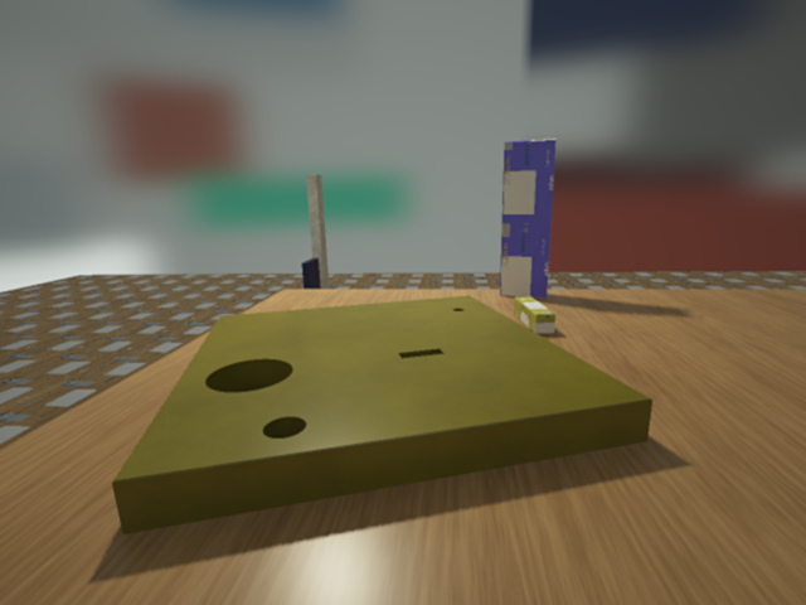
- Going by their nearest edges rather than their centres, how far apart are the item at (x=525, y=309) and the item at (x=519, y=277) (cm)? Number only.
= 6.6
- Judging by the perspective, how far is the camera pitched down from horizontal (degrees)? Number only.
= 14
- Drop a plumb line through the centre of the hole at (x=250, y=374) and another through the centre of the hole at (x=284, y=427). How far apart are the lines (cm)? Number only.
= 6.3
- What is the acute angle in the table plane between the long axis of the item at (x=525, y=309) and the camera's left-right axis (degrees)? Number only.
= 88
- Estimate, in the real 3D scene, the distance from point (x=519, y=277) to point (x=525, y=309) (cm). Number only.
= 10.3
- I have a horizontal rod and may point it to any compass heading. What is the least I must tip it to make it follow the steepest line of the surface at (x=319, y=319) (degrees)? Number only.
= 0
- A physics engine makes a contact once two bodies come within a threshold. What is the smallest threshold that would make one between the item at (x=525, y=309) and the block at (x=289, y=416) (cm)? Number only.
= 3.0
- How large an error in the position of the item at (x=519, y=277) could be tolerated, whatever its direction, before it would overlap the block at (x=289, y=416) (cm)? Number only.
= 9.2
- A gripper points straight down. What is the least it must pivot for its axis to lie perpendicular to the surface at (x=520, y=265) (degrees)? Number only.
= 90
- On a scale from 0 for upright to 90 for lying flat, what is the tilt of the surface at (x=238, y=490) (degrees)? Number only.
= 0
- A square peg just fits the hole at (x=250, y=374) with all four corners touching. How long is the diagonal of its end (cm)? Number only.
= 4.3
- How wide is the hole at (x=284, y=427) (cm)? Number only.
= 1.7
